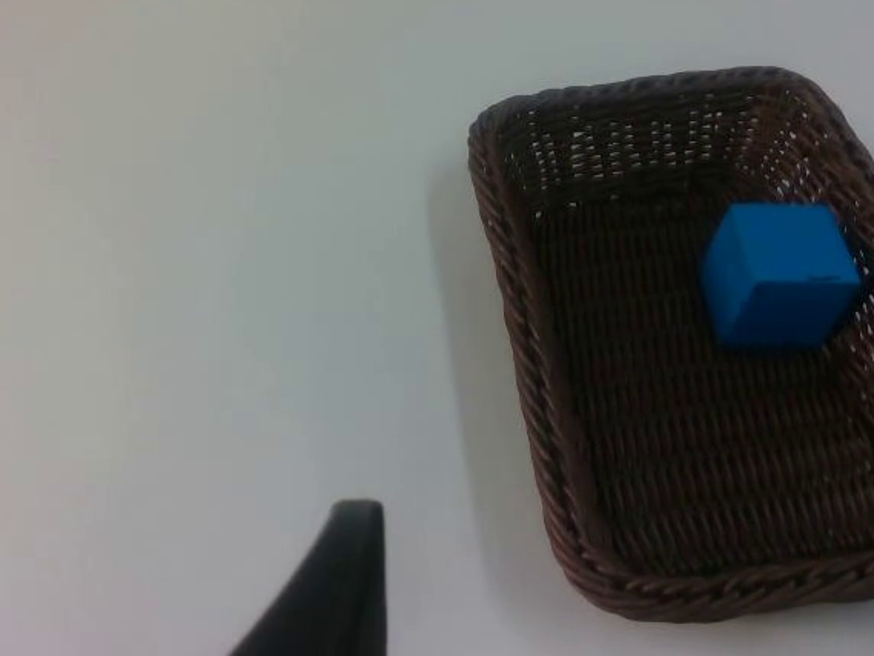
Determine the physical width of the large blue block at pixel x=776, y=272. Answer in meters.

0.076 meters

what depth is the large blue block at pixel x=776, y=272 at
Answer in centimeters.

42.8 centimeters

